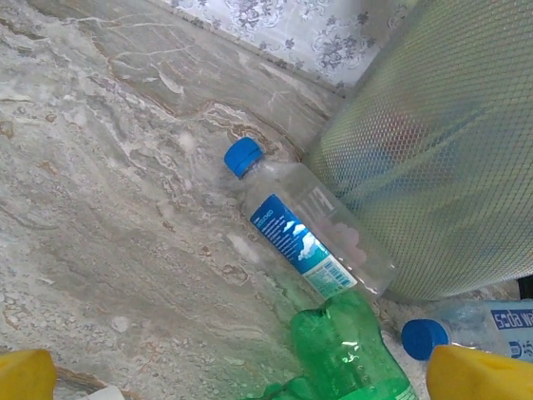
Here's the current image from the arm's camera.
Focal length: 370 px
**Question:** If the hand sits mid-frame, which side of it, right or left, has more room to spare because of the green bottle near <362, 381>?
1: right
2: left
**Answer:** 2: left

**Question:** Which way must the camera pan, left or right, for the green bottle near <362, 381> to leave the frame without ever passing the middle?
1: right
2: left
**Answer:** 2: left

